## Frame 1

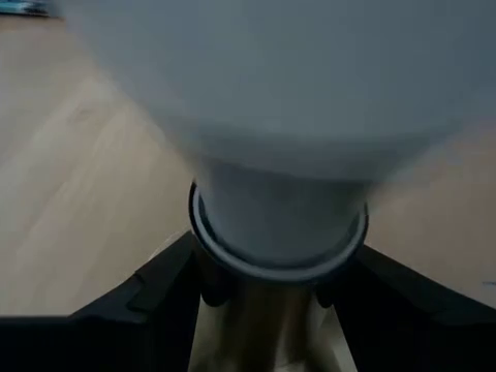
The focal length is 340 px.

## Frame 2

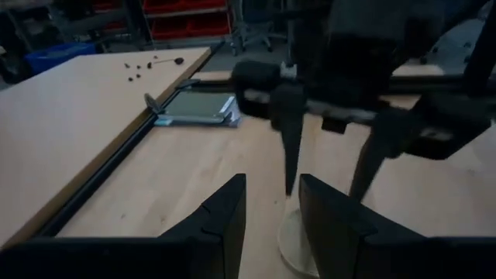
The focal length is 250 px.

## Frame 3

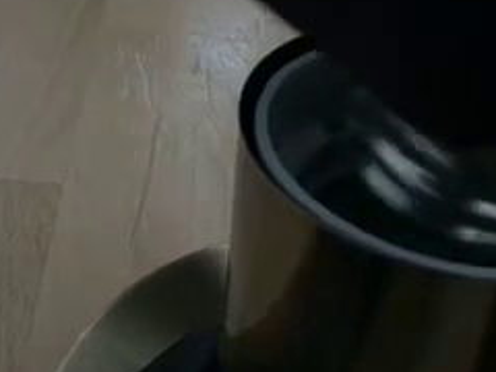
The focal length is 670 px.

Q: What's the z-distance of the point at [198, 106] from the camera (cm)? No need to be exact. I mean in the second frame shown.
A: 63
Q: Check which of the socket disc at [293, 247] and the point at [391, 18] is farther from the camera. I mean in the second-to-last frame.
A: socket disc at [293, 247]
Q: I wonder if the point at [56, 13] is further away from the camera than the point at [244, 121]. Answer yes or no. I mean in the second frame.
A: yes
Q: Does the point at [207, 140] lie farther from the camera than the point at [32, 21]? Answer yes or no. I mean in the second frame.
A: no
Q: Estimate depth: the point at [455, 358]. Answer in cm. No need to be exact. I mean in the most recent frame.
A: 7
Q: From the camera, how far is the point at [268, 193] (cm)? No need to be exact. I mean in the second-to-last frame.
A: 40
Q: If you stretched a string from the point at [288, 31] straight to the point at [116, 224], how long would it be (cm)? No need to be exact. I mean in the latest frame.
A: 12
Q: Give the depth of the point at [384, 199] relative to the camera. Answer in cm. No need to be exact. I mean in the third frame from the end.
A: 18
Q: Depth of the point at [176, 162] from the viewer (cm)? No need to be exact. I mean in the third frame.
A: 18
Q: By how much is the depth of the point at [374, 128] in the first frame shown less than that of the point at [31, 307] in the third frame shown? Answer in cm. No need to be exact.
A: 10
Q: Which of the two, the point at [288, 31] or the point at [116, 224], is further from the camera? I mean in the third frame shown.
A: point at [288, 31]
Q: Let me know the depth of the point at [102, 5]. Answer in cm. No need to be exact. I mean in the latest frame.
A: 24
